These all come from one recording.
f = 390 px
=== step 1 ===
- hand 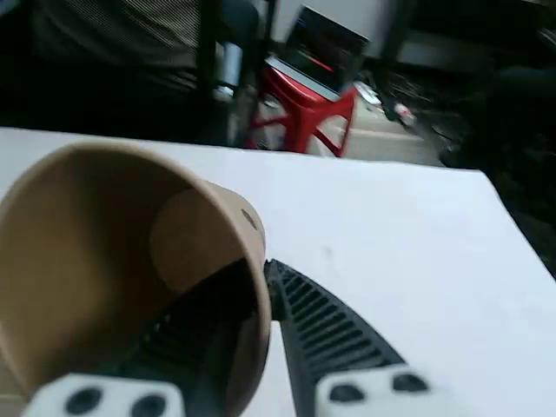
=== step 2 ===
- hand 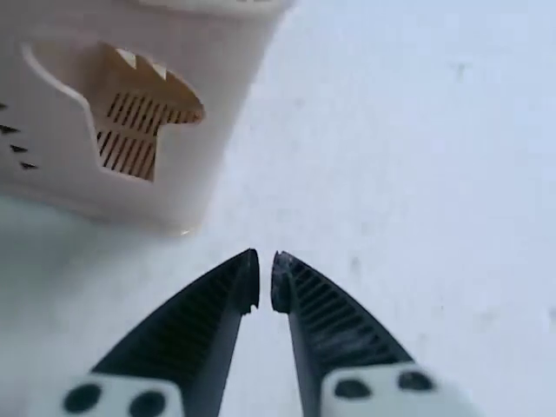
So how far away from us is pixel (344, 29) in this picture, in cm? It's 31.1 cm away.
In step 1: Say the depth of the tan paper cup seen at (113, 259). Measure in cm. Approximately 16.6 cm.
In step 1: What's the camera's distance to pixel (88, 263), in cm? Depth: 15.4 cm.
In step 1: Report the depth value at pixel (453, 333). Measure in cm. About 39.5 cm.
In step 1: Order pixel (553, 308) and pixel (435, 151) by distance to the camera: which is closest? Closer: pixel (553, 308)
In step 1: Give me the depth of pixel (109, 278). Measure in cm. I'd say 16.3 cm.
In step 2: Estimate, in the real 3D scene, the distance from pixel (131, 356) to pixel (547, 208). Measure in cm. It comes to 33.4 cm.
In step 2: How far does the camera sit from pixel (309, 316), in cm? Looks like 9.8 cm.
